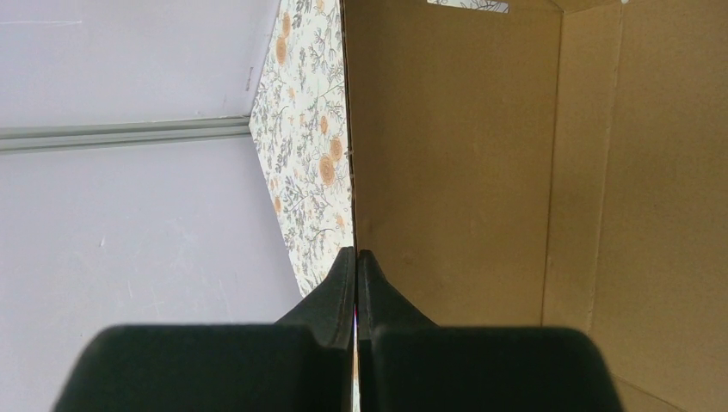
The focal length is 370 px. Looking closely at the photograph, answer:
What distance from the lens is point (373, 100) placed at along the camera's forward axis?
157mm

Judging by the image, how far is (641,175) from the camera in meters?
0.182

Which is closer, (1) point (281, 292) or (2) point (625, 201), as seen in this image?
(2) point (625, 201)

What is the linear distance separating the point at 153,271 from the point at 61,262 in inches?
4.89

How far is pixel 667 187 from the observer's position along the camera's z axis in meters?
0.173

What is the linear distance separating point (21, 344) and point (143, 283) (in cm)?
15.7

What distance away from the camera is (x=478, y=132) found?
19.1cm

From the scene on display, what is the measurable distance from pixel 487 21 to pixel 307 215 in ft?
1.339

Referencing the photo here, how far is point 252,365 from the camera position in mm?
31

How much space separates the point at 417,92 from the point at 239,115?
65.5 centimetres

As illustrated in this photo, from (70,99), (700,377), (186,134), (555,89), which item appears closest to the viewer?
(700,377)

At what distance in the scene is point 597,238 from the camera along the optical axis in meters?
0.204

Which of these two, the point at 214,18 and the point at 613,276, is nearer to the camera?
the point at 613,276

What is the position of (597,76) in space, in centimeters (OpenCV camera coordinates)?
(12.2, -6.8, 19.2)

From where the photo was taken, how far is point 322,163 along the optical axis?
0.477 metres

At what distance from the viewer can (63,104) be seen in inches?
22.23

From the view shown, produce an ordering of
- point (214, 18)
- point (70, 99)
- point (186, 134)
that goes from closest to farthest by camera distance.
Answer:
point (214, 18), point (70, 99), point (186, 134)

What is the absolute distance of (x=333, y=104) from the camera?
42.7 cm

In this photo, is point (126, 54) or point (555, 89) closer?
point (555, 89)

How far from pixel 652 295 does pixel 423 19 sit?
0.177m

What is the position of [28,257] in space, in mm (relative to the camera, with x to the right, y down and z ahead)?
(-492, 76, 539)

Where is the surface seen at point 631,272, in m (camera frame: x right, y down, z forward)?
(0.141, 0.035, 0.192)

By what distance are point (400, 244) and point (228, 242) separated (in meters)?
0.560
